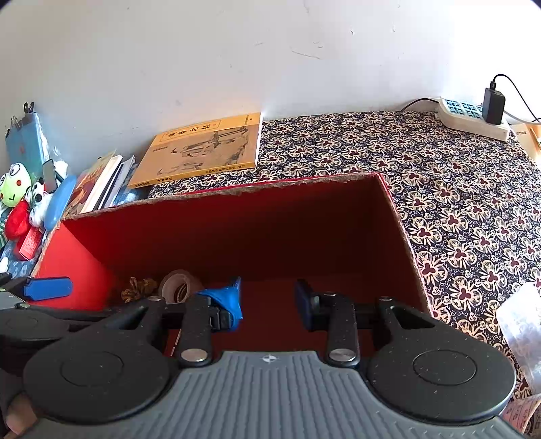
**Question:** The patterned cloth at pixel (456, 203) is how far from the camera?
A: 265 mm
B: 146 mm
**Answer:** A: 265 mm

**Question:** ok so the yellow book at pixel (203, 152) and the open red box at pixel (237, 216), which one is further away from the camera in this shot
A: the open red box
B: the yellow book
**Answer:** B: the yellow book

**Question:** How far is the brown pine cone at pixel (139, 287) from where the picture was taken?
A: 221 mm
B: 74 mm
C: 128 mm
D: 384 mm
**Answer:** A: 221 mm

**Question:** Give the depth of the power strip at pixel (473, 118) relative to the camera.
A: 337 mm
B: 175 mm
**Answer:** A: 337 mm

**Question:** the spot at pixel (231, 241) further from lens than the spot at pixel (117, 31)
A: No
B: Yes
**Answer:** A: No

**Question:** Length of the straight line joining the patterned cloth at pixel (456, 203) and the brown pine cone at pixel (139, 287)?
A: 390 mm
B: 219 mm
C: 693 mm
**Answer:** A: 390 mm

**Question:** At what distance from the camera does the spot at pixel (302, 88) appear?
A: 441 mm
B: 295 mm
**Answer:** A: 441 mm

**Question:** Would you say the spot at pixel (312, 8) is behind the spot at pixel (192, 50), depth-wise, from the camera's view?
A: Yes
B: No
**Answer:** B: No

